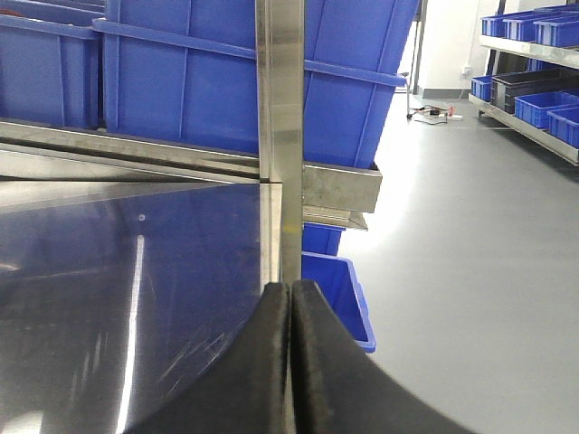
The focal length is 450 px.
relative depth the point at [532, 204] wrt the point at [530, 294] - 0.8 m
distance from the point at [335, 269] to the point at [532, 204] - 1.8 m
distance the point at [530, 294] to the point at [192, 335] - 1.8 m
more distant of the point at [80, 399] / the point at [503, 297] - The point at [503, 297]
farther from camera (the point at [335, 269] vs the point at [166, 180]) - The point at [335, 269]
